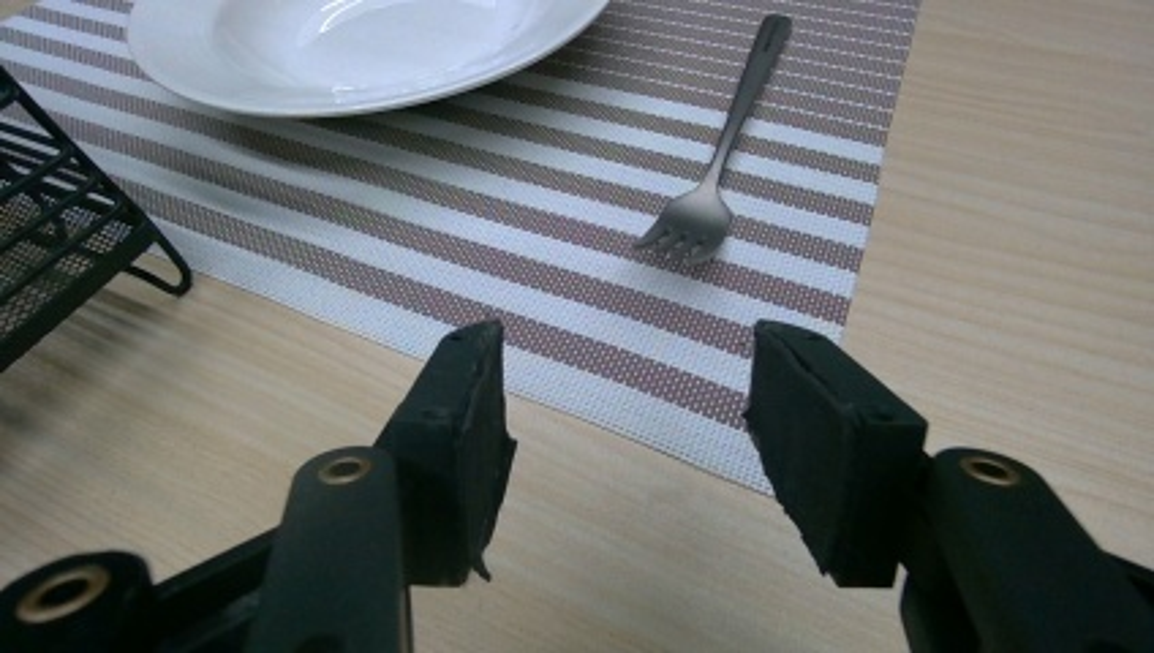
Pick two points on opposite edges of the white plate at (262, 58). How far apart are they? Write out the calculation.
Actual span ~ 15.5 cm
Opposite edges: (137, 58), (540, 58)
Apparent span = 540 - 137 = 403 px
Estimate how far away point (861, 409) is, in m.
0.071
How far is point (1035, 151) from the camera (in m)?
0.220
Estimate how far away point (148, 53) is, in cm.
22.6
